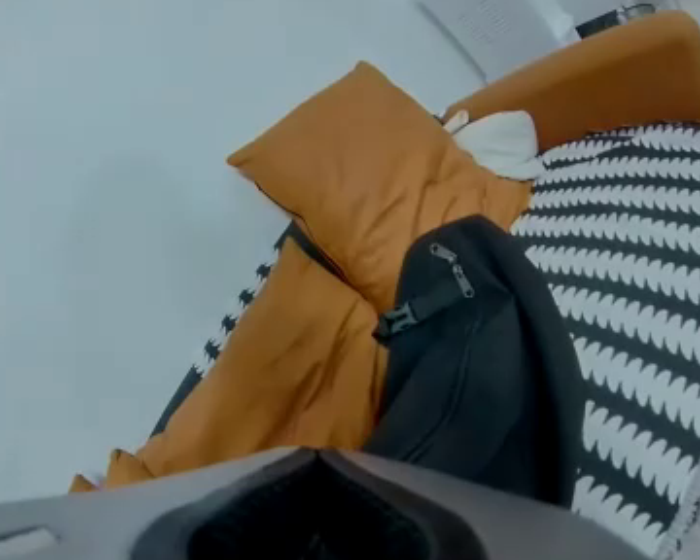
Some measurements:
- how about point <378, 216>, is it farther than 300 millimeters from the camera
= Yes.
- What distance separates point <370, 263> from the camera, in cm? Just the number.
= 55.7
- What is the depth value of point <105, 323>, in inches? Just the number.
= 19.6
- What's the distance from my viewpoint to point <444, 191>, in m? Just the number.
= 0.560
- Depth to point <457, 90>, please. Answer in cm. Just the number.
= 93.1
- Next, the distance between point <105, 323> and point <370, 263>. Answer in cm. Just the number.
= 57.7
